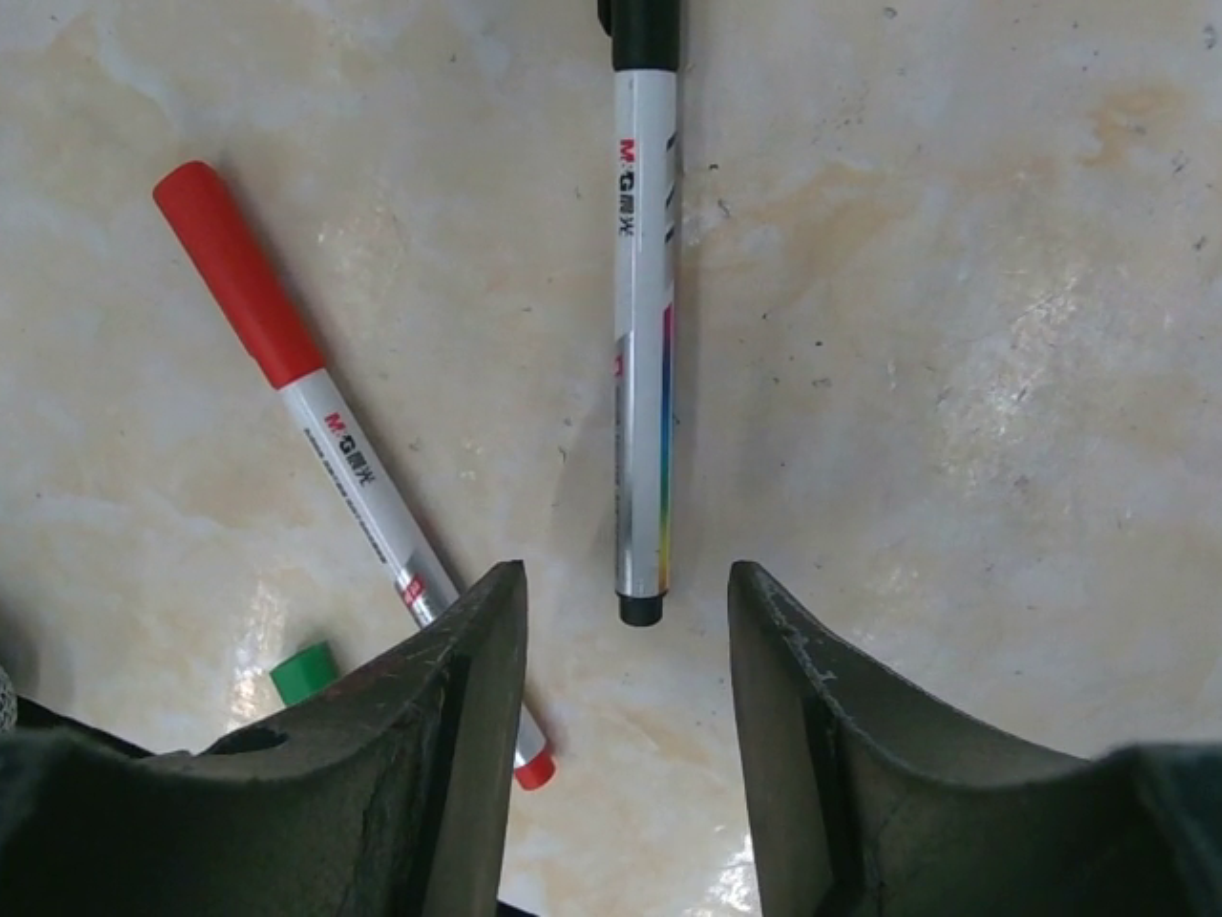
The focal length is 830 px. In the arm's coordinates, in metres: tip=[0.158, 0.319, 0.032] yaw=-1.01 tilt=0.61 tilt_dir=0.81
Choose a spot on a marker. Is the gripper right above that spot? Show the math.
Marker: pixel (193, 195)
Where the gripper would land: (638, 559)
Gap right in the picture ≈ -0.081 m
Gap up in the picture ≈ 0.066 m
Picture right, in the arm's axes = (cos(yaw), sin(yaw)) = (cos(-1.01), sin(-1.01)) = (0.532, -0.847)
Picture up, in the arm's axes = (-sin(yaw), cos(yaw)) = (0.847, 0.532)
Move = gap right · picture right + gap up · picture up = -0.081 · (0.532, -0.847) + 0.066 · (0.847, 0.532) = (0.013, 0.104) m
Goal = tip + move = (0.158, 0.319) + (0.013, 0.104) = (0.171, 0.423) m
Distance to move = √(0.013² + 0.104²) = 0.105 m
Lined up (within 0.02 m)? 0.105 ≥ 0.02, so no
